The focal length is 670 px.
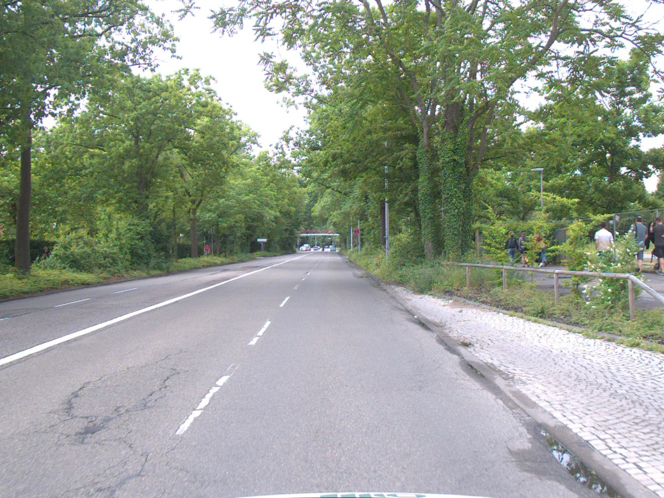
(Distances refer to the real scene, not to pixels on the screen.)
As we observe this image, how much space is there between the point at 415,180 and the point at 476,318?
457 inches

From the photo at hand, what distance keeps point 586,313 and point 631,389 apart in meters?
5.76

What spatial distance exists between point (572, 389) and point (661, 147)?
2826 cm

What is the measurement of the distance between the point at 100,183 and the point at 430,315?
31548 mm

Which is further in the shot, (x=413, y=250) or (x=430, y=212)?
(x=413, y=250)

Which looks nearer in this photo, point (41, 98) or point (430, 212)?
point (41, 98)

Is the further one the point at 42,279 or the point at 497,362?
the point at 42,279

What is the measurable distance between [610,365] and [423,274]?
39.5 ft

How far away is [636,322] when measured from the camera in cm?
982

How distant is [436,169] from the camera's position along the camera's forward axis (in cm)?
2478

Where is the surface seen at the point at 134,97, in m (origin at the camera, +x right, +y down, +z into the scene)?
(-11.93, -8.71, 40.56)

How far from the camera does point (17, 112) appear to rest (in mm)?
21565

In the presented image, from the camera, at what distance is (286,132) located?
137ft

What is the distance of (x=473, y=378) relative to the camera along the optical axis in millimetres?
7464

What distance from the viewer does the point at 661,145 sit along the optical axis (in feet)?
104

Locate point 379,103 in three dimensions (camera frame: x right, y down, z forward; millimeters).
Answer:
(1796, -5186, 24962)

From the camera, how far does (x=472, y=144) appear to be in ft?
83.6

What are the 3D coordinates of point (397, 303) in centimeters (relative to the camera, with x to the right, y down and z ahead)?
(162, 128, 1654)

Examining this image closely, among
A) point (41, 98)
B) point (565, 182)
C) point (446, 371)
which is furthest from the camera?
point (565, 182)

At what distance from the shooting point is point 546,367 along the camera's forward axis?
781 cm

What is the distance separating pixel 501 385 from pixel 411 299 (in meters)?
10.6

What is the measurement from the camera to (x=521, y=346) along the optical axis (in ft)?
31.0

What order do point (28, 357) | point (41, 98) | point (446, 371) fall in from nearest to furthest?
point (446, 371), point (28, 357), point (41, 98)
